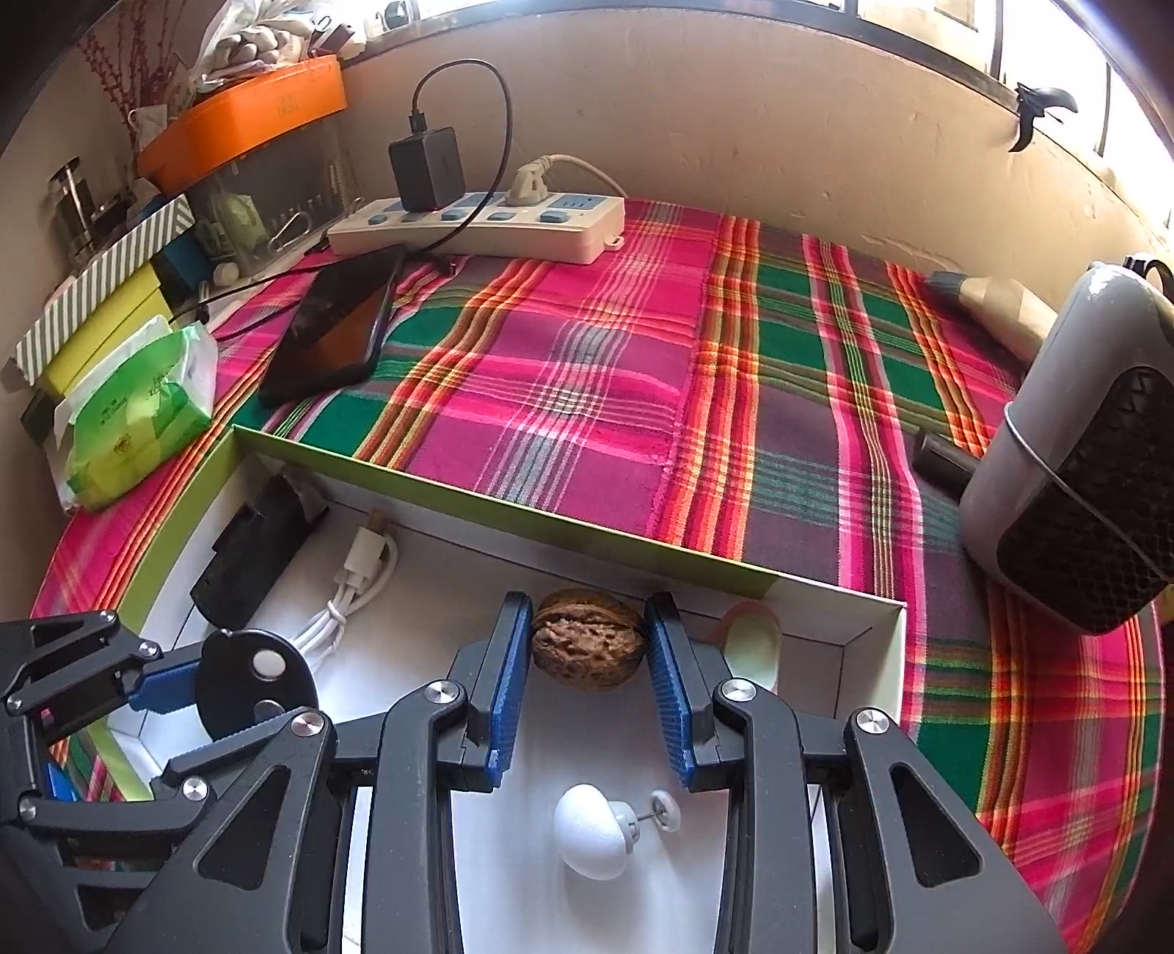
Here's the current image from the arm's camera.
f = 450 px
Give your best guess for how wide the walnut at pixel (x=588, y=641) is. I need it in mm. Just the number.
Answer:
29
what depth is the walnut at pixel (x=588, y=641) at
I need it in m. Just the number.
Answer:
0.104
